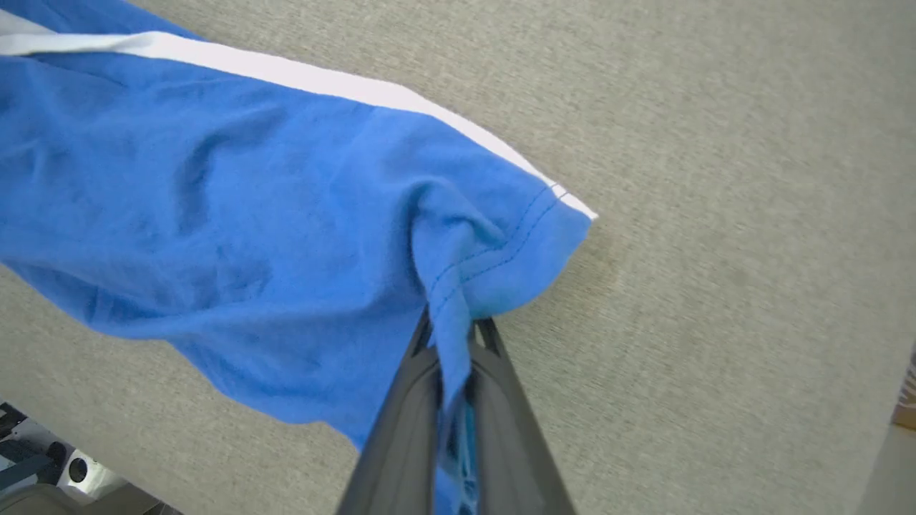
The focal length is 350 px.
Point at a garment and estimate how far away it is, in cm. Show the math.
Location: (252, 201)
Opposite edges: (177, 349), (317, 67)
Apparent span = √((317 - 177)² + (349 - 67)²) = 315 px
Actual span ≈ 14.7 cm
Distance from the camera = focal length × actual span / apparent span = 350 × 14.7 / 315 = 16.3 cm
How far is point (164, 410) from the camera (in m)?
0.173
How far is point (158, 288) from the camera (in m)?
0.152
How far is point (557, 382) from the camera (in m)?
0.168
